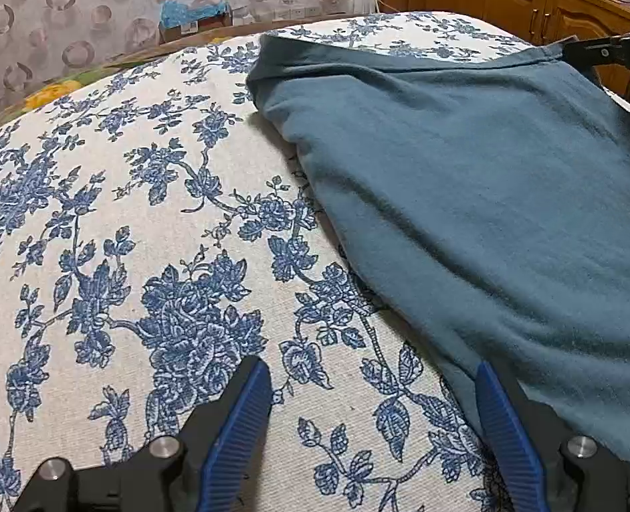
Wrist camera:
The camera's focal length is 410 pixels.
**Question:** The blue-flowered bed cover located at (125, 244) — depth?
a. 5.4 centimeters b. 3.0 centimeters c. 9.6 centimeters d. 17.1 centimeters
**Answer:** d. 17.1 centimeters

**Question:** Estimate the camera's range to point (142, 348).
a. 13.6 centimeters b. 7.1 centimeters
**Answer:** a. 13.6 centimeters

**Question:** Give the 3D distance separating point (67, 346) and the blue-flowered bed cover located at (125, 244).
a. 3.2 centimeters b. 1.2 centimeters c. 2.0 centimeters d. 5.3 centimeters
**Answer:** d. 5.3 centimeters

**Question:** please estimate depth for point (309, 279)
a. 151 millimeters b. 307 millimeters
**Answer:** a. 151 millimeters

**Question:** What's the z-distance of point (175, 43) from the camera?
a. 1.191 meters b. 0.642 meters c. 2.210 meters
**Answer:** a. 1.191 meters

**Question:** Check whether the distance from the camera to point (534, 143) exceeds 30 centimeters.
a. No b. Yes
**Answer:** a. No

